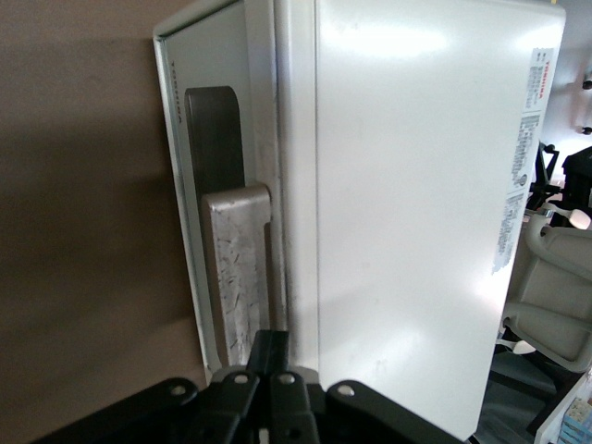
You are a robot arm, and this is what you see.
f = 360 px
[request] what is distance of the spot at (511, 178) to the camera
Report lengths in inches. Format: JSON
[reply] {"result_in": 9}
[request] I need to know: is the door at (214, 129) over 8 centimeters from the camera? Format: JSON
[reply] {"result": true}
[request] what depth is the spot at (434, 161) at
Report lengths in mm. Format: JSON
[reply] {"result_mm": 181}
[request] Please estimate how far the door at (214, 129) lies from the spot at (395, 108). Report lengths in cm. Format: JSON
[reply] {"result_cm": 10}
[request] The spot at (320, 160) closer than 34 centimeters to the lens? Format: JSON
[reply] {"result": true}
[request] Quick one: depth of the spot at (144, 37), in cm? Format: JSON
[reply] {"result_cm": 27}
